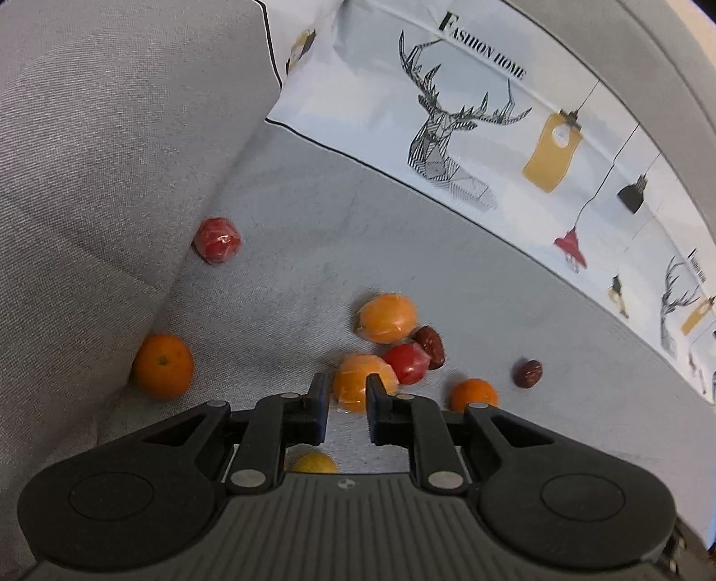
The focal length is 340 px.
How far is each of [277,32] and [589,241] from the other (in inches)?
19.94

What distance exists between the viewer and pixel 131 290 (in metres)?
0.15

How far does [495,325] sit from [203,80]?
0.32 m

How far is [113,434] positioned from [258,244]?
0.563ft

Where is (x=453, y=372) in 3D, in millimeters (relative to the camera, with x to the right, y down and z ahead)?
(79, 68, 267)

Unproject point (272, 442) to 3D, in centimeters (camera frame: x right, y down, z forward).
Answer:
(-2.1, 3.7, 7.5)

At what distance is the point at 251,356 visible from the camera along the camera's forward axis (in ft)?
0.69

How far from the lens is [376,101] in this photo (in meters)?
0.36

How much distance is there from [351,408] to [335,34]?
40.7 cm

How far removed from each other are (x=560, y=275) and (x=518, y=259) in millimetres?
87

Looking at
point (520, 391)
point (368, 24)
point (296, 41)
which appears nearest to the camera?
point (296, 41)

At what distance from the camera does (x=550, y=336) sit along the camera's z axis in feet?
1.09

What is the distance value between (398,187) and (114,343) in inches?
11.48

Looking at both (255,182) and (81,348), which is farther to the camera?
(255,182)

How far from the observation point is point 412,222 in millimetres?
322

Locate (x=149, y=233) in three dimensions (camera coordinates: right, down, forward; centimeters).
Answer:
(-11.2, -3.2, 15.6)

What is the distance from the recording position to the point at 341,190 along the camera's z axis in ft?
0.99

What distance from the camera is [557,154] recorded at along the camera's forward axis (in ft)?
1.25

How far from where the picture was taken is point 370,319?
233mm

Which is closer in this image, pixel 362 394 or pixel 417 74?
pixel 362 394

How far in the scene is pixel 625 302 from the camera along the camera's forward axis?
44.9 centimetres

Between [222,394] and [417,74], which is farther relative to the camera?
[417,74]

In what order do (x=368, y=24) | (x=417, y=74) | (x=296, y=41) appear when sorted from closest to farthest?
1. (x=296, y=41)
2. (x=368, y=24)
3. (x=417, y=74)
